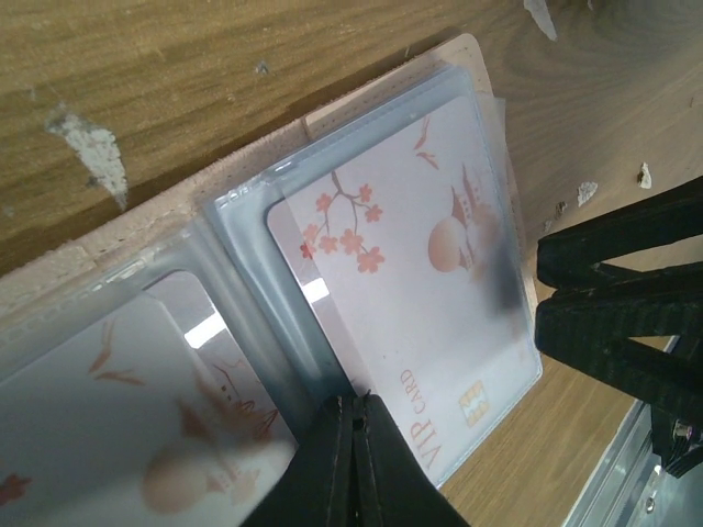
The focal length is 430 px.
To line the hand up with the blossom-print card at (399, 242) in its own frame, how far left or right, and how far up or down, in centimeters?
1.0 right / 3.8 up
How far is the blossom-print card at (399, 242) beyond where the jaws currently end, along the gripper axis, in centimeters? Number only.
1.3
